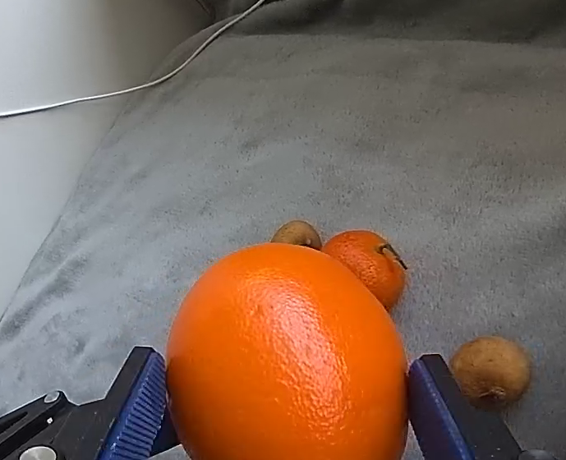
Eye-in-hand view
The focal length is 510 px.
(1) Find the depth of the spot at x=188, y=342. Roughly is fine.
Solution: About 12 centimetres.
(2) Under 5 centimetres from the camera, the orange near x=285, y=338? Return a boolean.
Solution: False
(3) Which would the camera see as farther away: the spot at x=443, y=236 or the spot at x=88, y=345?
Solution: The spot at x=88, y=345.
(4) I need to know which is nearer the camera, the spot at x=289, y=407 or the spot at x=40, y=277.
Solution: The spot at x=289, y=407.
